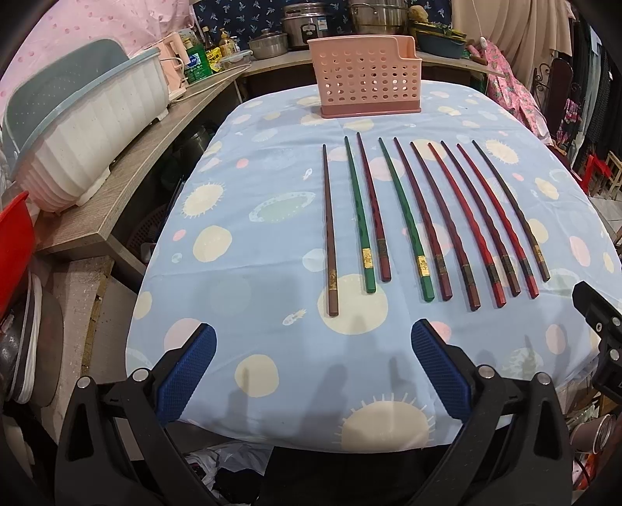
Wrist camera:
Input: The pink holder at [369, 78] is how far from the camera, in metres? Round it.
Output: ~0.30 m
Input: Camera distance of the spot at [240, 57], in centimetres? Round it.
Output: ~73 cm
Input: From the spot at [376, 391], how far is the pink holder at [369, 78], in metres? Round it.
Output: ~0.41 m
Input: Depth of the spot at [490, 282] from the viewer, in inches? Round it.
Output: ~6 in
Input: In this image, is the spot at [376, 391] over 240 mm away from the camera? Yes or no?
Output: no
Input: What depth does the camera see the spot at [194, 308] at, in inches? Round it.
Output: ~8 in
